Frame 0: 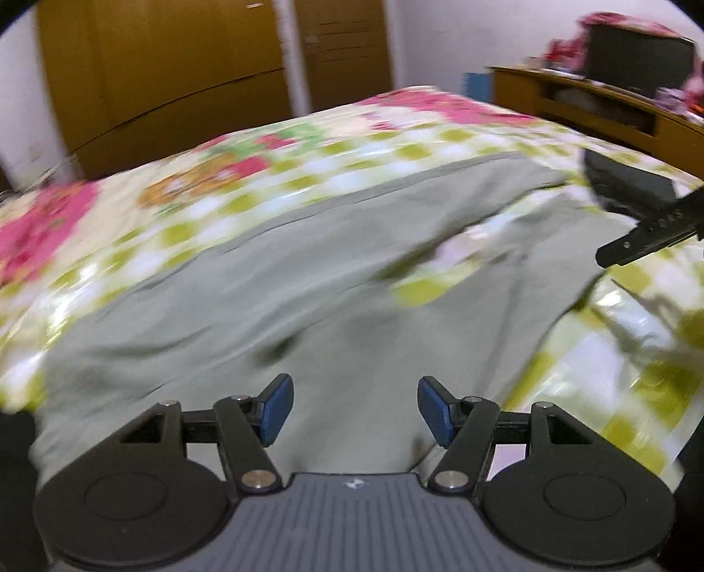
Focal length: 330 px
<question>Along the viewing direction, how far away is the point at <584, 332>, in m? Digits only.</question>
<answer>0.200</answer>
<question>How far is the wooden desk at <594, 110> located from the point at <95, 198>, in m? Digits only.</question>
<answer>1.902</answer>
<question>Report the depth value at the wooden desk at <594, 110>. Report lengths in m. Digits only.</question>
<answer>0.916</answer>
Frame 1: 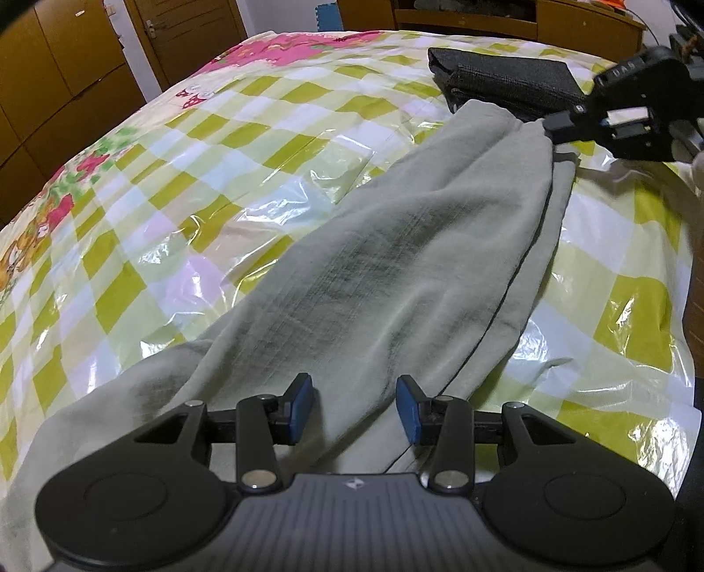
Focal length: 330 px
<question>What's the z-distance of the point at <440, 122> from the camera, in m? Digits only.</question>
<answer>0.309</answer>
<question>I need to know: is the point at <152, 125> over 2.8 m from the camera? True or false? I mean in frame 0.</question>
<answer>false</answer>
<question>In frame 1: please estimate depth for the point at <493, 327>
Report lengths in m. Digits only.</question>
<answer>0.152</answer>
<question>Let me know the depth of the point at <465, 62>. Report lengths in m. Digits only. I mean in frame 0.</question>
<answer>1.794</answer>
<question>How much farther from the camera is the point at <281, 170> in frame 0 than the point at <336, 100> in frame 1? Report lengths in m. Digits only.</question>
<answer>0.215</answer>
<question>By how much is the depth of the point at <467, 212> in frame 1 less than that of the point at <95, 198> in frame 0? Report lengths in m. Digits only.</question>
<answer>0.568</answer>
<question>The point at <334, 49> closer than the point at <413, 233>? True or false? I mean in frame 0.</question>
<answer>false</answer>
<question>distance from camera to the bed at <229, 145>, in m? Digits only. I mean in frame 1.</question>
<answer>0.342</answer>
